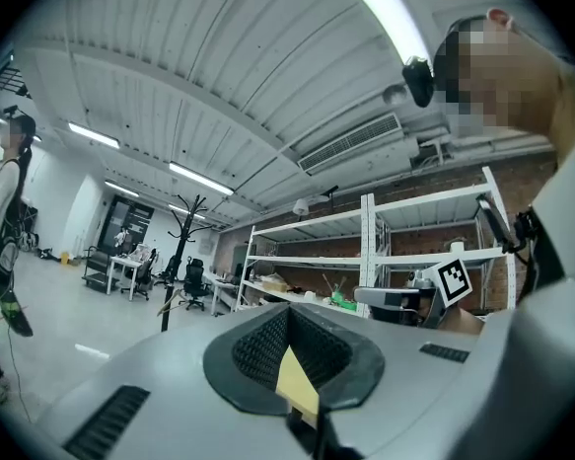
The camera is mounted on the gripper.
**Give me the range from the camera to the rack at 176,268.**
Around 95.7 cm.

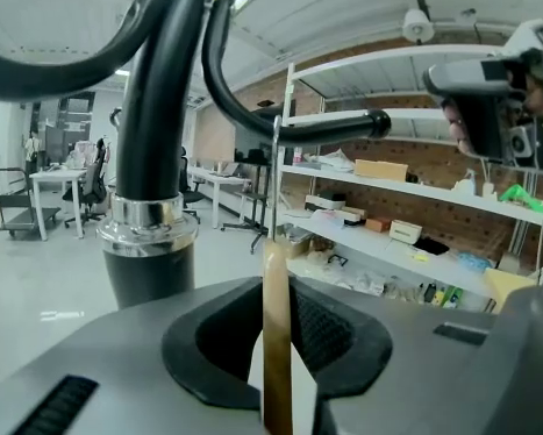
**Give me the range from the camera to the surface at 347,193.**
Around 173.8 cm.

